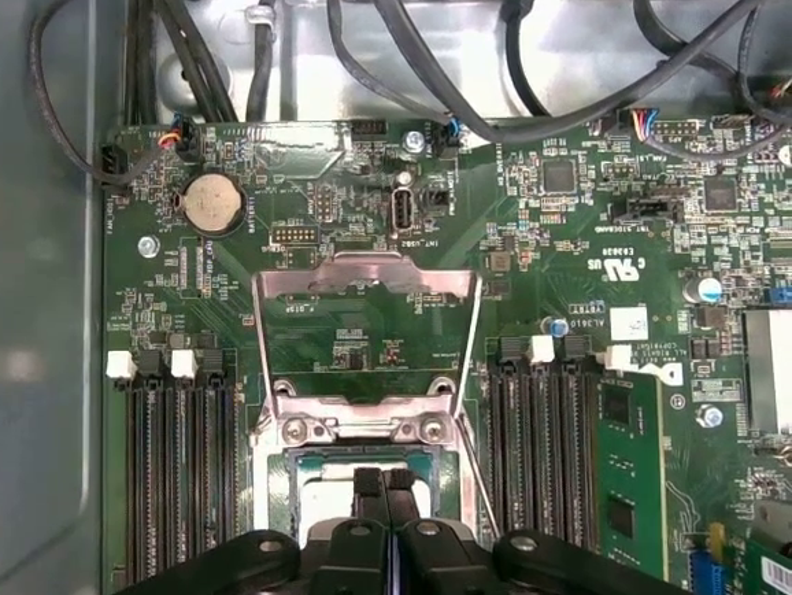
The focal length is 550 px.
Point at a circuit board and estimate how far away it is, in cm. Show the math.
Position in the image: (595, 239)
Edge pixels: (106, 354), (746, 362)
Apparent size = sqrt((746 - 106)**2 + (362 - 354)**2) = 640 px
Actual size ~ 21.7 cm
Distance from the camera = focal length * actual size / apparent size = 550 * 21.7 / 640 = 18.6 cm
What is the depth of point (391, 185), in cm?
19.3
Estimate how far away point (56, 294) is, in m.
0.17
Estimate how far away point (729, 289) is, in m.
0.19
